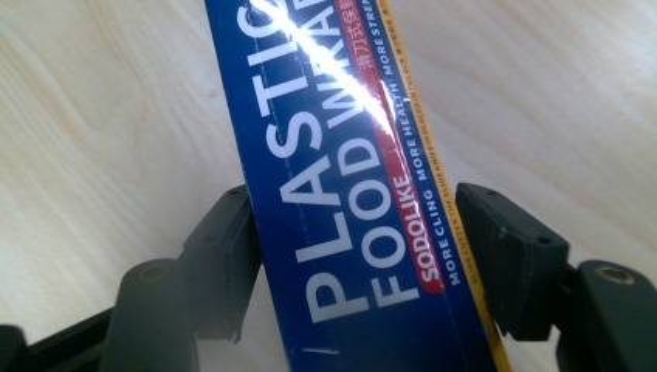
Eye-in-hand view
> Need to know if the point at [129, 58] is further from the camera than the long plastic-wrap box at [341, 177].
Yep
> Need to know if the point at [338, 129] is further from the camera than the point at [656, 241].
Nope
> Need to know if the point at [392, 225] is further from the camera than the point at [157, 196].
Nope
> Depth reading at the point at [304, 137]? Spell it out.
Eight centimetres
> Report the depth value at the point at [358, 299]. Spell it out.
Seven centimetres
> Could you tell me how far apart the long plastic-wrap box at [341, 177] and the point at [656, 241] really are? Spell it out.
Fourteen centimetres
